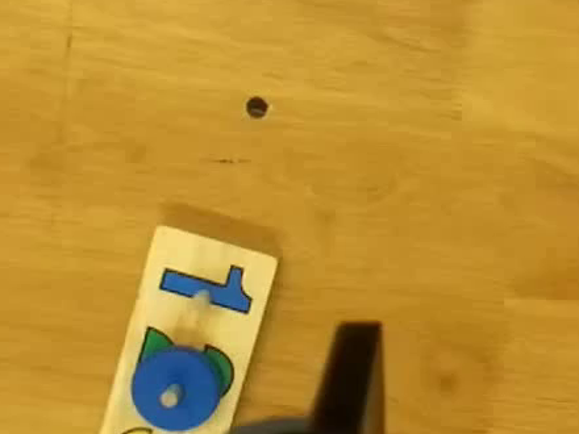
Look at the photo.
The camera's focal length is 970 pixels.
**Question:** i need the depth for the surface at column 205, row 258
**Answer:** About 436 millimetres.

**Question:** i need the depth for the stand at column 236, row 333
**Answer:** About 437 millimetres.

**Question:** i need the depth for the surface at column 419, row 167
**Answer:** About 425 millimetres.

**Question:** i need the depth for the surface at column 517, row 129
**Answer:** About 417 millimetres.

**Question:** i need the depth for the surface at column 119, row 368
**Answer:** About 445 millimetres.

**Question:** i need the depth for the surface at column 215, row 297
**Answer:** About 437 millimetres.

